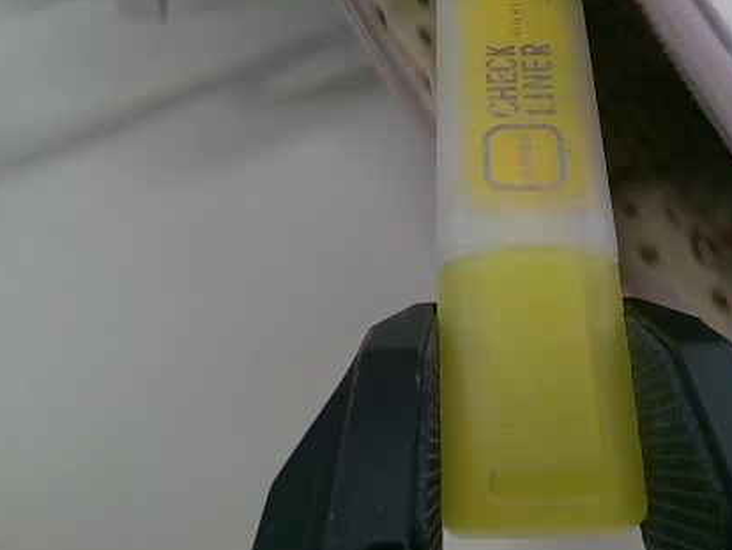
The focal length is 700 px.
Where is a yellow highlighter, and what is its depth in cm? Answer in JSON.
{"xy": [540, 450], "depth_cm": 8.1}
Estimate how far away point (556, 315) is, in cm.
8.9
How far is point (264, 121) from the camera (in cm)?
17.6
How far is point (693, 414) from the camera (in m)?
0.07
